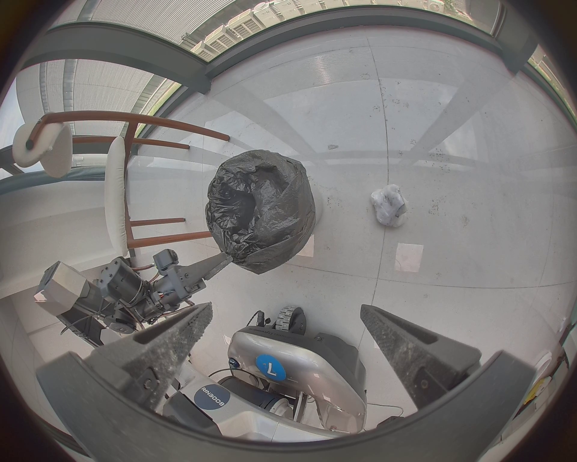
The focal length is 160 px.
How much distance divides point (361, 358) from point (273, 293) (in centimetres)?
46.2

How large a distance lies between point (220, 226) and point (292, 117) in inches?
17.18

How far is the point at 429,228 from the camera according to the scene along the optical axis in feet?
1.125

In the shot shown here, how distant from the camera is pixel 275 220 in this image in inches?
10.17

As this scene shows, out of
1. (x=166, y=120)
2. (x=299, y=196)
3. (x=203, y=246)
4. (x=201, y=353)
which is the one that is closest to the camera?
(x=299, y=196)

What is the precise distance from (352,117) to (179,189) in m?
0.969

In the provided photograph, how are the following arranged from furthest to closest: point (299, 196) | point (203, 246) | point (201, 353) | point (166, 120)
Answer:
point (201, 353) → point (203, 246) → point (166, 120) → point (299, 196)

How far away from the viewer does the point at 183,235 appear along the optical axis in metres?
0.516

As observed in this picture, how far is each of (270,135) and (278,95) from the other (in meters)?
0.167

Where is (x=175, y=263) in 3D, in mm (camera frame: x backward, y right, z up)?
(-240, -205, -59)

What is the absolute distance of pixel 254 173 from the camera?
0.963ft

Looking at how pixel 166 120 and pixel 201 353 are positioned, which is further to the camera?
pixel 201 353

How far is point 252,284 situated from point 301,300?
0.777 feet

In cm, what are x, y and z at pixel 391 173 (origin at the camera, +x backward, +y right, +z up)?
(-36.9, 28.7, 16.2)

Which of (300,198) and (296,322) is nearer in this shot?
(300,198)

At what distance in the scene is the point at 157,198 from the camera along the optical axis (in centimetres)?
100.2

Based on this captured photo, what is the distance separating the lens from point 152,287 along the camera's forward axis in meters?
0.205

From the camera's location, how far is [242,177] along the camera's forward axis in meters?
0.304

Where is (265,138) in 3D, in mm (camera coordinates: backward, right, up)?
(-518, -84, 340)

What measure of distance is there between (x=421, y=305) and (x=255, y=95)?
98.0 cm

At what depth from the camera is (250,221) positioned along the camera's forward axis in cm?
36.4

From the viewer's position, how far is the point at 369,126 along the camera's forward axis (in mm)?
367

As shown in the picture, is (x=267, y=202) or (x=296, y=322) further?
(x=296, y=322)
